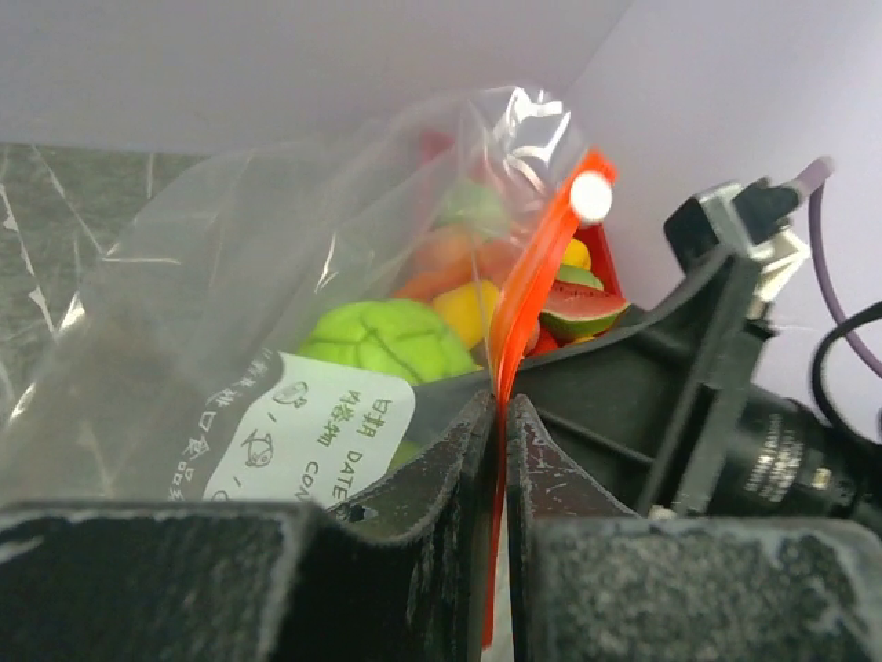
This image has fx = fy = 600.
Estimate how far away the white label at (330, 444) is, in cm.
15.8
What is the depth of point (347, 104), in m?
0.67
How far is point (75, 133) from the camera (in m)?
0.53
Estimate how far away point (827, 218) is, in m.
0.67
